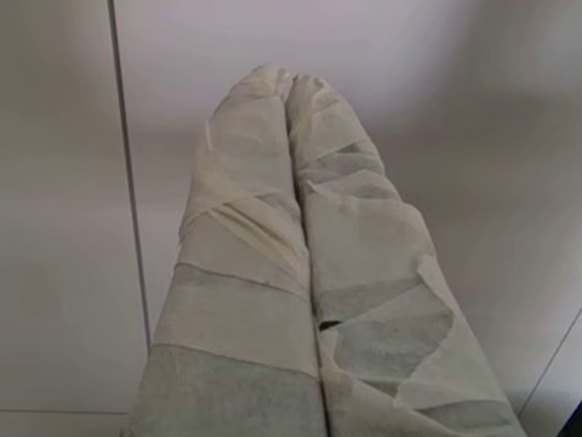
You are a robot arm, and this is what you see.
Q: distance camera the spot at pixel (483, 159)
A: around 672 mm
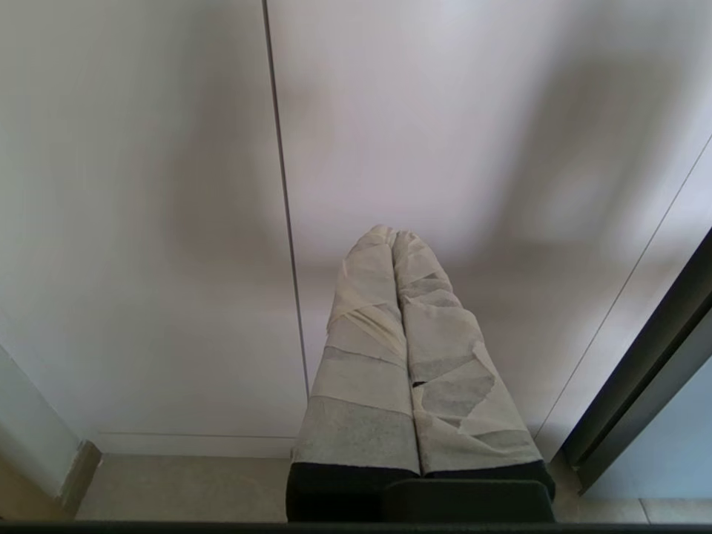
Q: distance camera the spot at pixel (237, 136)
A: around 485 mm
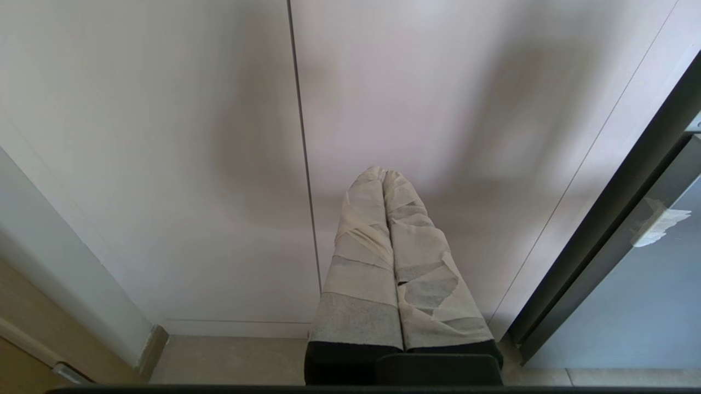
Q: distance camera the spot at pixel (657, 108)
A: around 506 mm
